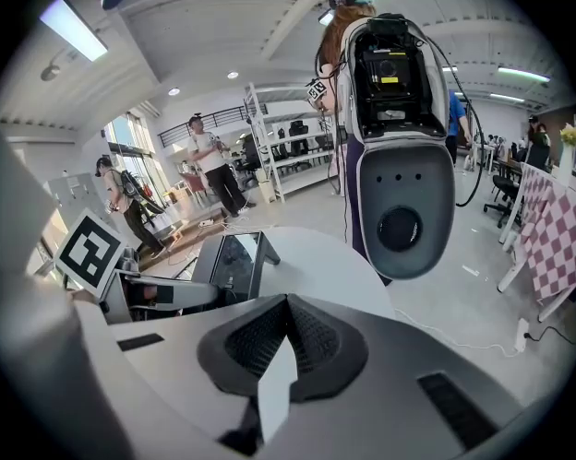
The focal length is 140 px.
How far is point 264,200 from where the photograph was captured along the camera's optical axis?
274.4 cm

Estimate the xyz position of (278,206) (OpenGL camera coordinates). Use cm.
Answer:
(-16.5, 40.9, -234.2)

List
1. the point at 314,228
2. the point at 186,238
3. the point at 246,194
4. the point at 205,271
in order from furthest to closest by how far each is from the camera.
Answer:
the point at 246,194, the point at 186,238, the point at 314,228, the point at 205,271

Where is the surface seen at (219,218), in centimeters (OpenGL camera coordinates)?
(-117.4, 20.6, -223.3)

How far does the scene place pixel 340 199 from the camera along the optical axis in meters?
2.045

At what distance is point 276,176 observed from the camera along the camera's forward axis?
2216mm

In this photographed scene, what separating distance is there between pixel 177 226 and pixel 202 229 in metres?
0.719

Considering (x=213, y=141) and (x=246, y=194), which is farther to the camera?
(x=246, y=194)

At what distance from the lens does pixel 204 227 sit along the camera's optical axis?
2092 mm

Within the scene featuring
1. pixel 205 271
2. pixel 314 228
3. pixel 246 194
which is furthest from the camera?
pixel 246 194

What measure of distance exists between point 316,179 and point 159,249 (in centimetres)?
311.1

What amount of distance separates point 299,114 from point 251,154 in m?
1.407

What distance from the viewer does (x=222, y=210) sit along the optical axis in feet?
8.051

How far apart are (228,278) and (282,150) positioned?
369.9 cm

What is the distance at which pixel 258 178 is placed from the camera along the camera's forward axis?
2500 mm

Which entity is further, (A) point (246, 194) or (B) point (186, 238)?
(A) point (246, 194)

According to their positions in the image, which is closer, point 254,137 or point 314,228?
point 314,228

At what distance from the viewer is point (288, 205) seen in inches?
90.05

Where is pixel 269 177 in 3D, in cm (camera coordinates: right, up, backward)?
(-35.9, 100.0, -253.7)

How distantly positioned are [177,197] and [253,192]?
4.857 meters

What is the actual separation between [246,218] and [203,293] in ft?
7.210

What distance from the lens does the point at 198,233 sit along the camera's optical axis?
6.508 ft

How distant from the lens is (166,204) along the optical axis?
15.934 ft
